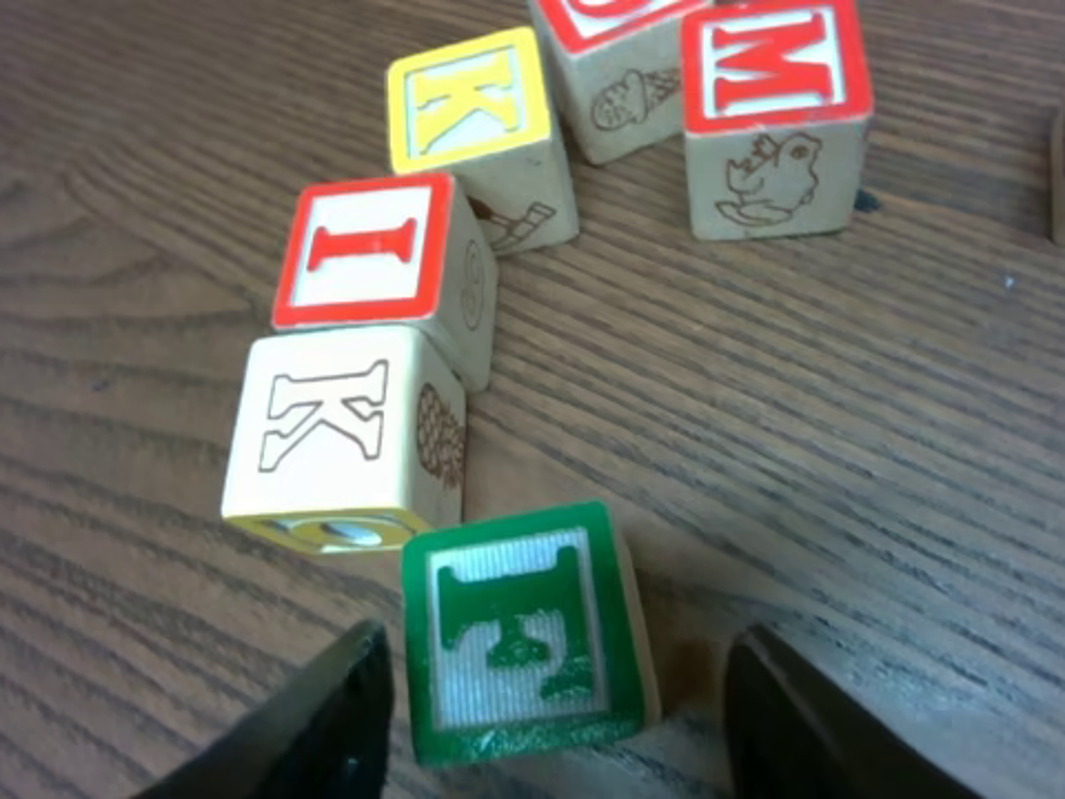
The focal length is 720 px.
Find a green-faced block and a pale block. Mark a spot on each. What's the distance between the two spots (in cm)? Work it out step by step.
Green-faced block: pixel (524, 622), depth ≈ 9.2 cm
Pale block: pixel (351, 418), depth ≈ 11.0 cm
Gap in the image plane ≈ 3.7 cm
Depth gap = 11.0 - 9.2 = 1.8 cm
Distance = sqrt(gap in the image plane^2 + depth gap^2) = sqrt(3.7^2 + 1.8^2) = 4.1 cm
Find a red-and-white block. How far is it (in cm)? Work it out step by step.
Pixel: (771, 54)
Edges: (687, 122), (871, 114)
Span in pixels = sqrt((871 - 687)^2 + (122 - 114)^2) = 184 px
True span ≈ 2.9 cm
Depth = focal length * true span / span in pixels = 720 * 2.9 / 184 = 11.3 cm
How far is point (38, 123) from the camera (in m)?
0.206
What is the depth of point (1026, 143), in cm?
14.2
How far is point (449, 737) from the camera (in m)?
0.088
